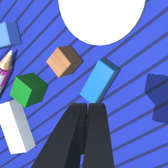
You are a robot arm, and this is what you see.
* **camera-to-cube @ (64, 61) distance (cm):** 22.3
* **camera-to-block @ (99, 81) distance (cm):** 21.6
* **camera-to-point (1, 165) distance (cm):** 36.5
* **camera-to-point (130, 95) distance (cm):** 21.7
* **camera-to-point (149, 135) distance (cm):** 21.5
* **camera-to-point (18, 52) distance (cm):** 29.0
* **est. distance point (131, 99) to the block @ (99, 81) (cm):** 3.9
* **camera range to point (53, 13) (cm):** 24.6
